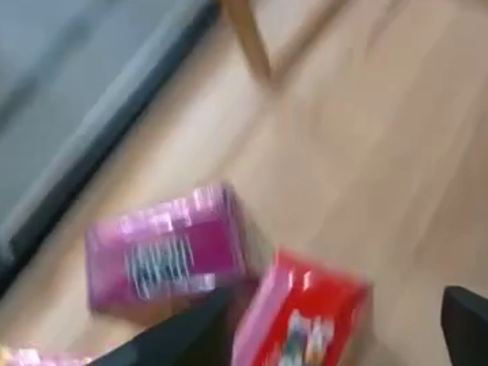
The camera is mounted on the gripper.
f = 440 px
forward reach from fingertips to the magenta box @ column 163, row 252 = 8.0 centimetres
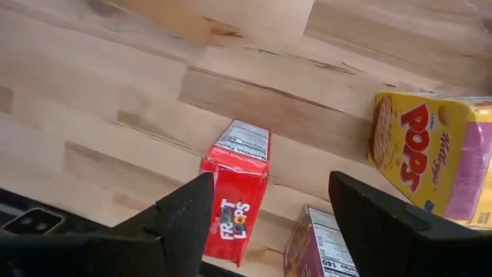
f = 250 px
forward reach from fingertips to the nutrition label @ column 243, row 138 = 8.2 centimetres
